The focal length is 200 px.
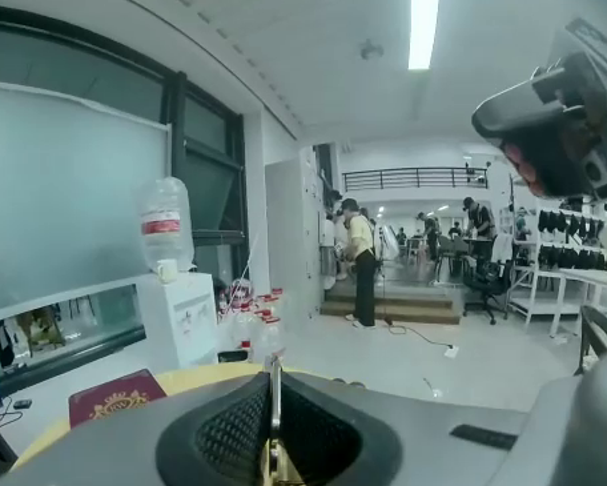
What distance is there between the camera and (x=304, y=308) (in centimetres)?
197.2

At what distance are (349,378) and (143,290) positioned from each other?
1.386 m

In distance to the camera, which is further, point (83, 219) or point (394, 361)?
point (394, 361)

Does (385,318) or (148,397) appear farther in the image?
(385,318)

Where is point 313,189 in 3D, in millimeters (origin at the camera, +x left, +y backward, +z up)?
(-118, -2303, 600)

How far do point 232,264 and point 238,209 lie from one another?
24.77 inches

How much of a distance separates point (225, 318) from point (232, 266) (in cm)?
88.3

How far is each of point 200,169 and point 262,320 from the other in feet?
4.797

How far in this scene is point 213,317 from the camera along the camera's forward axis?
94.6 centimetres

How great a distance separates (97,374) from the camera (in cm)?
54.9

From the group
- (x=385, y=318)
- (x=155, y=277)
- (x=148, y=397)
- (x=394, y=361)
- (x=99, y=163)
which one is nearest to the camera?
(x=148, y=397)

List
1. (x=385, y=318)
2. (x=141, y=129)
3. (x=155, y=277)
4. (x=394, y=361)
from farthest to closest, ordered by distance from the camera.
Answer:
(x=385, y=318), (x=394, y=361), (x=141, y=129), (x=155, y=277)

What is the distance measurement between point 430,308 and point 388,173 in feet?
18.492

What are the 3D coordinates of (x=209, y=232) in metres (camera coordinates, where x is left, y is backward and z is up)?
(0.820, -1.663, 0.114)

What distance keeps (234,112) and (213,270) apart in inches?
74.99

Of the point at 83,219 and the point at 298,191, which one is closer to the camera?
the point at 83,219

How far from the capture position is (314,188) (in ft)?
7.737

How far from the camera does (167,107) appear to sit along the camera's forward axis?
133.7 centimetres

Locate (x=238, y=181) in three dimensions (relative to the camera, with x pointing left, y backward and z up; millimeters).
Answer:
(691, -2146, 695)

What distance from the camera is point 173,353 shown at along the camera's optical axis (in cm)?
69.4

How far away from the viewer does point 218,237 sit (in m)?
1.783

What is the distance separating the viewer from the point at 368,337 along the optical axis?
1.833 meters

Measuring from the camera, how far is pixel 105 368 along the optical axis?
61.8cm
